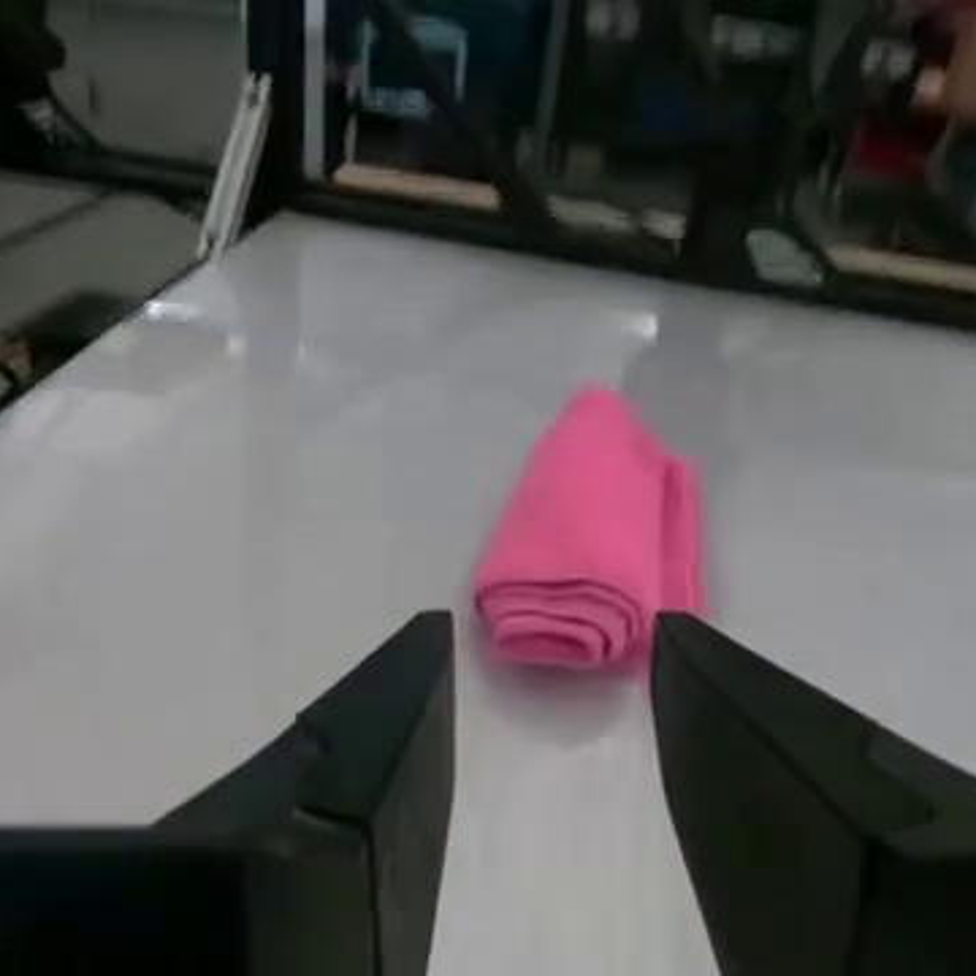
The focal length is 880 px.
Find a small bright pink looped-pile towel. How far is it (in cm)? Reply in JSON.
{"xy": [592, 559], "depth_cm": 31.8}
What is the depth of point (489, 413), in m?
0.48
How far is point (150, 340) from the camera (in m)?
0.50
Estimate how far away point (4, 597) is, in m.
0.32
